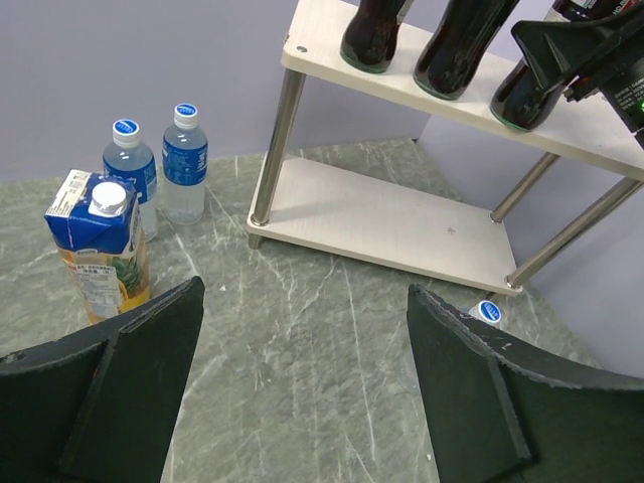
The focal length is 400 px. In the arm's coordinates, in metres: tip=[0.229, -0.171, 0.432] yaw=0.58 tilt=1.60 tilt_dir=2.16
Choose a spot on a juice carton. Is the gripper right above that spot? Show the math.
Juice carton: pixel (93, 216)
Spot straight below the gripper: below the image
Error right in the image ≈ -0.161 m
Error up in the image ≈ 0.171 m
Image right, in the arm's axes = (cos(yaw), sin(yaw)) = (cos(0.58), sin(0.58)) = (0.836, 0.548)
Image up, in the arm's axes = (-sin(yaw), cos(yaw)) = (-0.548, 0.836)
Move = error right × image right + error up × image up = -0.161 × (0.836, 0.548) + 0.171 × (-0.548, 0.836) = (-0.228, 0.055) m
Target = tip + move = (0.229, -0.171) + (-0.228, 0.055) = (0.001, -0.116) m
Distance to move = √((-0.228)² + 0.055²) = 0.235 m
Lined up (within 0.02 m)? 0.235 ≥ 0.02, so no
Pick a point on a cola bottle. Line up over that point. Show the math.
Cola bottle: pixel (369, 39)
Spot straight below the gripper: below the image
Error right in the image ≈ 0.063 m
Error up in the image ≈ 0.344 m
Image right, in the arm's axes = (cos(yaw), sin(yaw)) = (cos(0.58), sin(0.58)) = (0.836, 0.548)
Image up, in the arm's axes = (-sin(yaw), cos(yaw)) = (-0.548, 0.836)
Move = error right × image right + error up × image up = 0.063 × (0.836, 0.548) + 0.344 × (-0.548, 0.836) = (-0.136, 0.322) m
Target = tip + move = (0.229, -0.171) + (-0.136, 0.322) = (0.093, 0.151) m
Distance to move = √((-0.136)² + 0.322²) = 0.350 m
Lined up before moving (within 0.02 m)? 0.350 ≥ 0.02, so no
